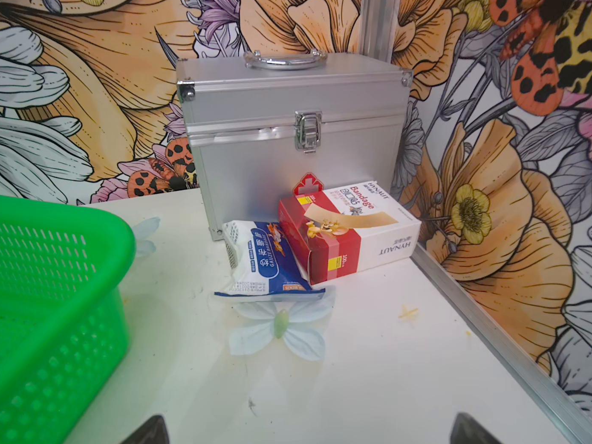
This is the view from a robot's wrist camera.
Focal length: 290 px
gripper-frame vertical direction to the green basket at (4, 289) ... down
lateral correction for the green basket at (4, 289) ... left
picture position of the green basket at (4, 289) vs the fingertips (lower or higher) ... higher
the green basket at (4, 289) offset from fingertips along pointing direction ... 169 mm
